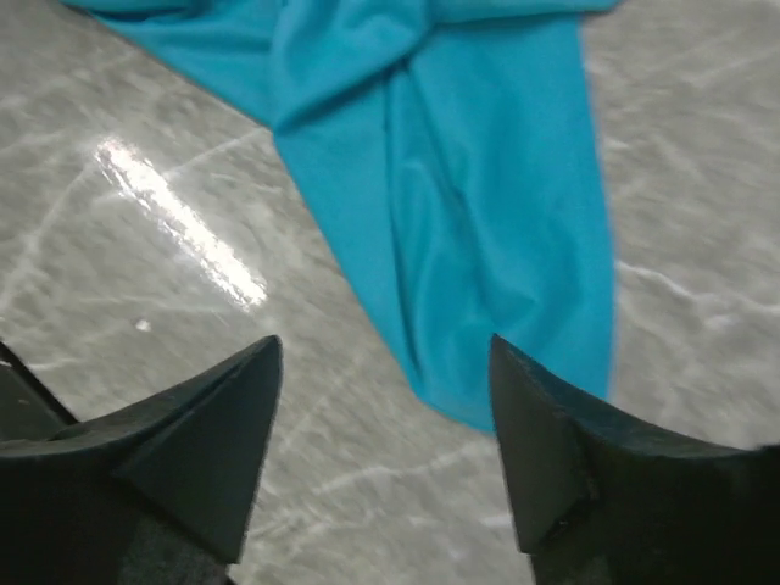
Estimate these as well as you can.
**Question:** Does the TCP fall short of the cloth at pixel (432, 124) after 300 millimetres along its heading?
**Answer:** no

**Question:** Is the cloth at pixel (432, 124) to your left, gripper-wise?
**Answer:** no

